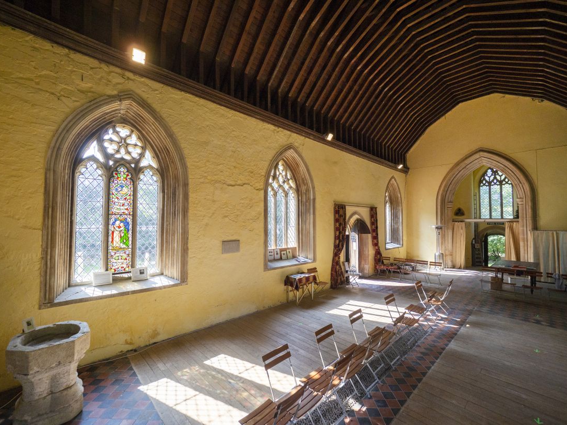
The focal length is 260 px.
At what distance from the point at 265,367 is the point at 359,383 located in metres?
1.70

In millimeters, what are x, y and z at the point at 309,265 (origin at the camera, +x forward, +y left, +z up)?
(8488, -833, -1703)

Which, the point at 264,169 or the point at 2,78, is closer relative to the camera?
the point at 2,78

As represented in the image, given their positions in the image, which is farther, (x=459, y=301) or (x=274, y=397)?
(x=459, y=301)

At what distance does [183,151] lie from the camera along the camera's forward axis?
18.4 feet

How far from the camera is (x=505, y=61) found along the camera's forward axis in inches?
332

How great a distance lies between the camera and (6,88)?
12.7 feet

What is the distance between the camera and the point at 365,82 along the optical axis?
871 centimetres

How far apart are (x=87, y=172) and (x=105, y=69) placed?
1.88m

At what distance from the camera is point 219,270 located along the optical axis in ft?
20.1

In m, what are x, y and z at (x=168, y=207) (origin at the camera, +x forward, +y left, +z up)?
(5.73, 2.50, 0.11)

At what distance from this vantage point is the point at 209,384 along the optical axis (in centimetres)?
382

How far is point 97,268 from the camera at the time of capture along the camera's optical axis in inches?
198

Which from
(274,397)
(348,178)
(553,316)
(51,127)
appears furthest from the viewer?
(348,178)

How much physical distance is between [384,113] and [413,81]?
150 centimetres

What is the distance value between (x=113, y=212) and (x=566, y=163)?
612 inches

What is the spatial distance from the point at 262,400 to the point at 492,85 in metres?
13.7

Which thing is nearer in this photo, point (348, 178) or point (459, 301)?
point (459, 301)

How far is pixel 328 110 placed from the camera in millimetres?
9265

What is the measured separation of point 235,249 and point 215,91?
3739mm

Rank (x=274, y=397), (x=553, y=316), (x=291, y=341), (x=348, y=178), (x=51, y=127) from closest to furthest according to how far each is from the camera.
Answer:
(x=274, y=397)
(x=51, y=127)
(x=291, y=341)
(x=553, y=316)
(x=348, y=178)

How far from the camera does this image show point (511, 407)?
3.36 meters

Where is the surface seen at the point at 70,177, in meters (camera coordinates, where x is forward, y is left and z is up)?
(4.59, 3.70, 0.60)
